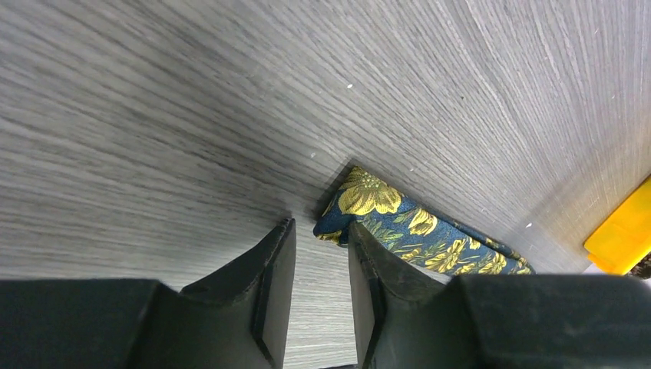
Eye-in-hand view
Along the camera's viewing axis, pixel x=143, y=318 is 3 centimetres out.
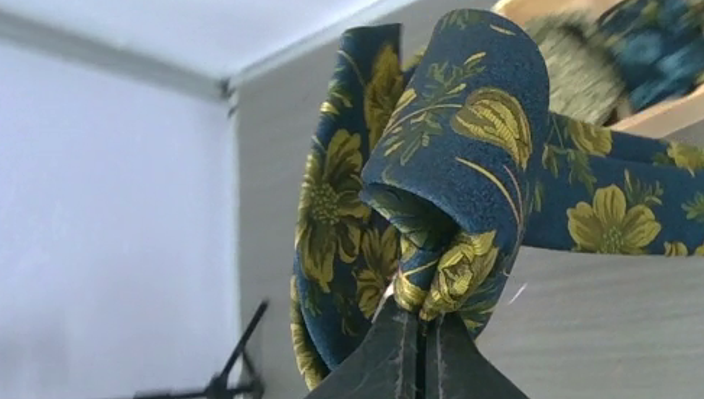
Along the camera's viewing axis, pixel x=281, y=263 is 80 centimetres out.
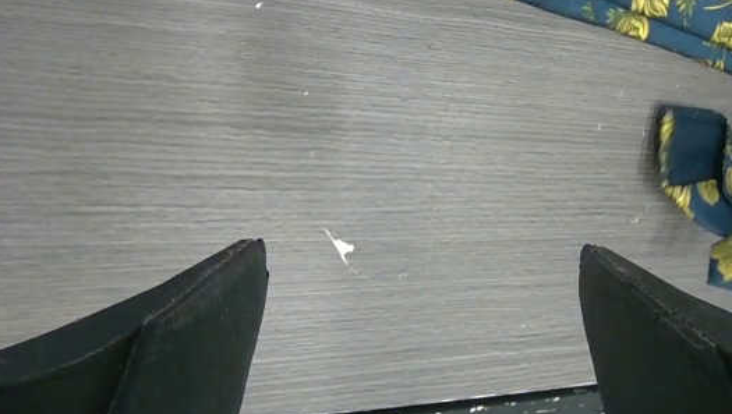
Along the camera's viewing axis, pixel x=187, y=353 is 11 centimetres out.
